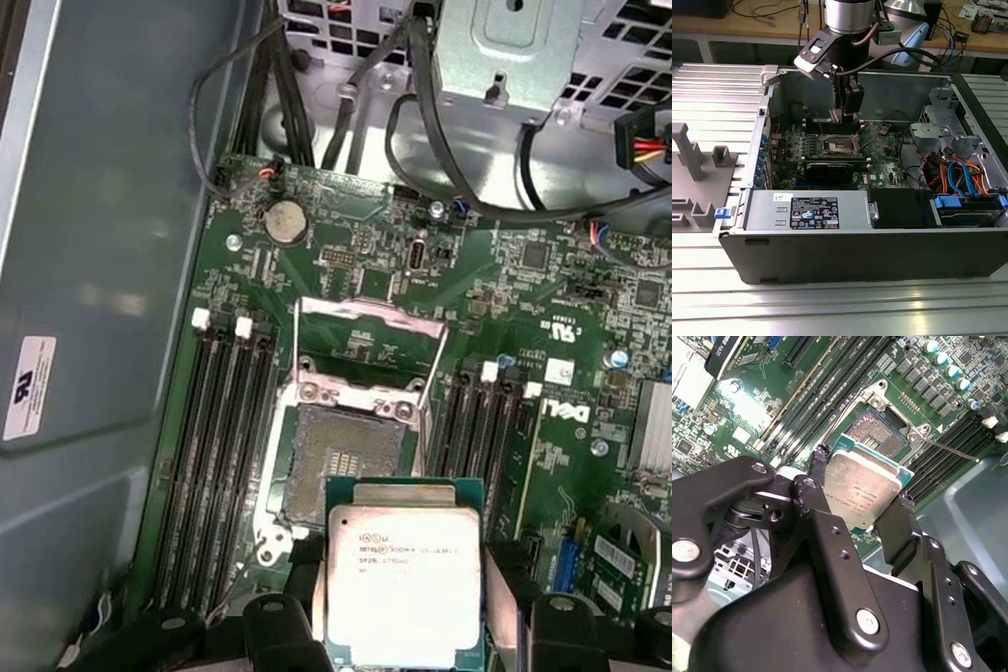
the cpu at pixel <404, 581> depth from viewpoint = 15.0cm.
closer: point <19, 161> or the motherboard at pixel <553, 281> = Point <19, 161>.
point <208, 649> observed depth = 10.0cm.
true distance the cpu at pixel <404, 581> to the bare socket at pixel <343, 455> = 11.8cm.
distance from camera to the bare socket at pixel <343, 455> = 26.6cm.
